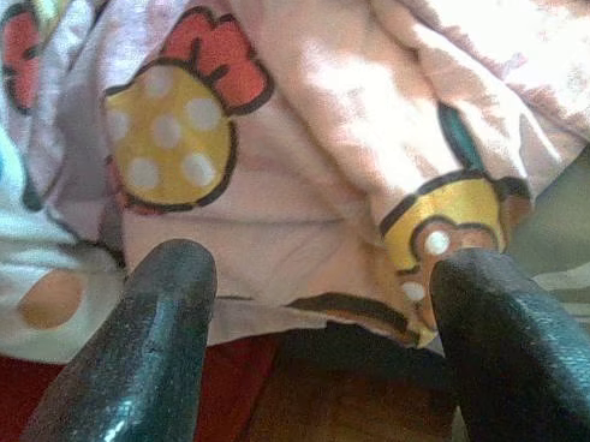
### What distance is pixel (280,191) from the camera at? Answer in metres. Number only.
0.219

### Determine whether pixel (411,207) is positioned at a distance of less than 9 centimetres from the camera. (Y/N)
N

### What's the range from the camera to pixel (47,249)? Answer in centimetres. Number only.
22.8

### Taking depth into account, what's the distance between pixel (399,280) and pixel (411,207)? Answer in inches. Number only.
1.3

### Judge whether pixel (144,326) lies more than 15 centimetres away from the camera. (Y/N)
N

